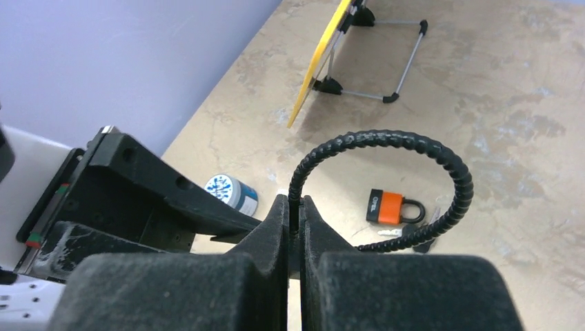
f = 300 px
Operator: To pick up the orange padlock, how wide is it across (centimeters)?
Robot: About 4.0 cm.
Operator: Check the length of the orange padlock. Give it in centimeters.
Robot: About 7.2 cm.
